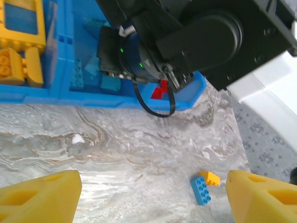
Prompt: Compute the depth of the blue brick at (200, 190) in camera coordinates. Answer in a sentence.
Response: The scene depth at the blue brick at (200, 190) is 445 mm.

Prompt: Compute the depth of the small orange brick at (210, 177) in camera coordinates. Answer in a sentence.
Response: The scene depth at the small orange brick at (210, 177) is 463 mm.

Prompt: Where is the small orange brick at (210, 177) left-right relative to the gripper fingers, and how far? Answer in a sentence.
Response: Taken left-right from the claw, the small orange brick at (210, 177) is located 147 mm to the right.

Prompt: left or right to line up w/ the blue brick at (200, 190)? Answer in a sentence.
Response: Relative to the end effector, the blue brick at (200, 190) falls on the right.

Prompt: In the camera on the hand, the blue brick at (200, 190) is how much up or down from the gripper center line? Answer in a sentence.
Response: From the hand camera's perspective, the blue brick at (200, 190) is offset from the gripper centerline by 295 mm down.

